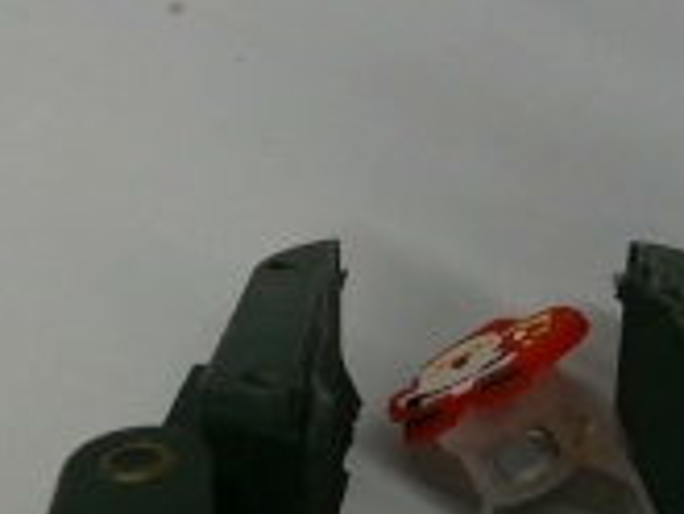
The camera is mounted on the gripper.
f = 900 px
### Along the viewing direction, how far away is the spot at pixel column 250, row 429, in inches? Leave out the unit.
2.5

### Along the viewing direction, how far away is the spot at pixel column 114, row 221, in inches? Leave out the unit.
5.0

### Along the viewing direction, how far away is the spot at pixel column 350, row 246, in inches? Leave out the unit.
4.7

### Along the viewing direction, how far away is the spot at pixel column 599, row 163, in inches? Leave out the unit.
4.6

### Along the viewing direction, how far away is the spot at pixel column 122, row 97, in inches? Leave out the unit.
5.2

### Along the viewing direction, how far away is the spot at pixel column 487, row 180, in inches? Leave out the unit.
4.7

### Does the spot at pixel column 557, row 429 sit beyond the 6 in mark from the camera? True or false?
false

